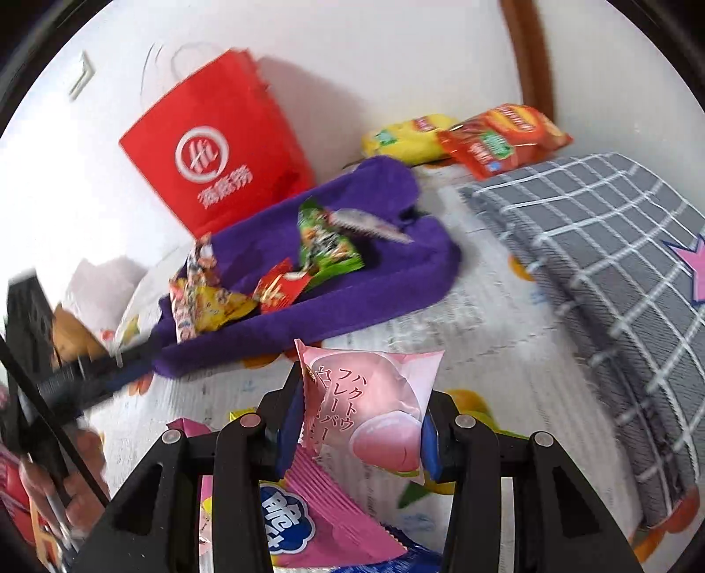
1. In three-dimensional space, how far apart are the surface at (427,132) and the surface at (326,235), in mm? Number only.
257
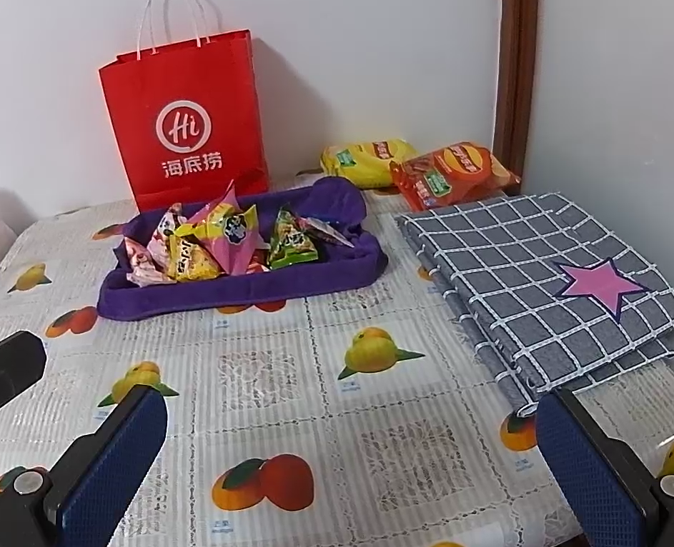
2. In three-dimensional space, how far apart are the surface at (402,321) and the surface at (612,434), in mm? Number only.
245
